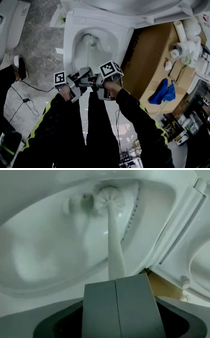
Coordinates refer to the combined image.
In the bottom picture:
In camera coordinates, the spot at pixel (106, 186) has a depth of 21 centimetres.
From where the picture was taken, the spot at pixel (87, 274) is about 31 centimetres away.
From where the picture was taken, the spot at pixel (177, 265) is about 34 centimetres away.
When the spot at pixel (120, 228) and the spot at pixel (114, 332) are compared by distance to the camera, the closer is the spot at pixel (114, 332).
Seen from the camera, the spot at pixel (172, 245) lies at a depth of 32 centimetres.
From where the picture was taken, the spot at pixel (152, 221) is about 27 centimetres away.
